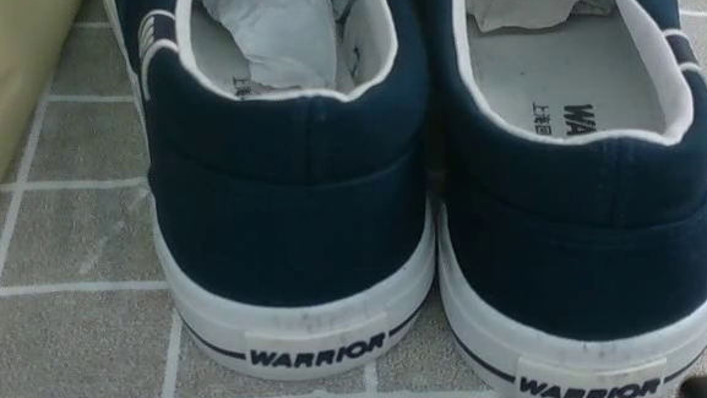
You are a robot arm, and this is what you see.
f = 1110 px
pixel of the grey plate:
Not in this picture
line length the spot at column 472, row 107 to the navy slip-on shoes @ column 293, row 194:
45 mm
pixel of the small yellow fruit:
Not visible
